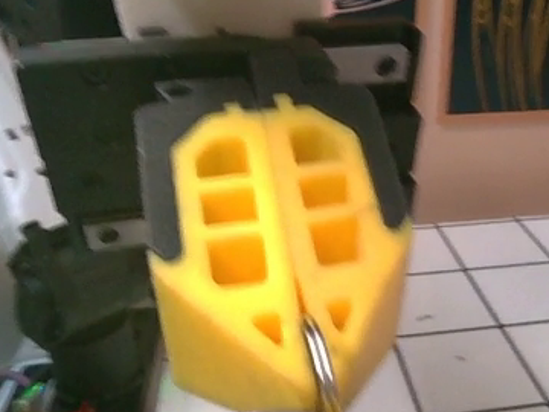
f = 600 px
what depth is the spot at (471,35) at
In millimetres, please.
About 697 millimetres.
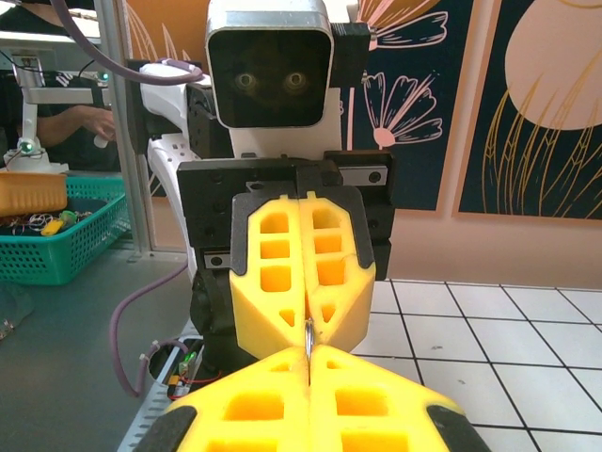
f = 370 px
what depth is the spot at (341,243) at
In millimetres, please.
About 135 millimetres.
